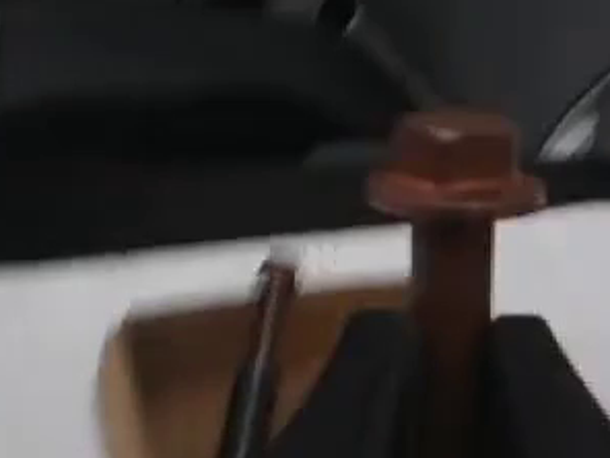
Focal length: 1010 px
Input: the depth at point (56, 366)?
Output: 416 mm
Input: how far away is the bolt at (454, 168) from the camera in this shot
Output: 111 mm
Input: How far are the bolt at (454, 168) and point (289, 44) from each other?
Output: 1066 mm
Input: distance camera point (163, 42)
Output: 1090 mm
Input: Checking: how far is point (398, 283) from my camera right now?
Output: 453 mm
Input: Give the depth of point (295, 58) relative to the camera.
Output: 1138 mm
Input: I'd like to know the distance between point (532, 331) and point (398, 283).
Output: 344 mm
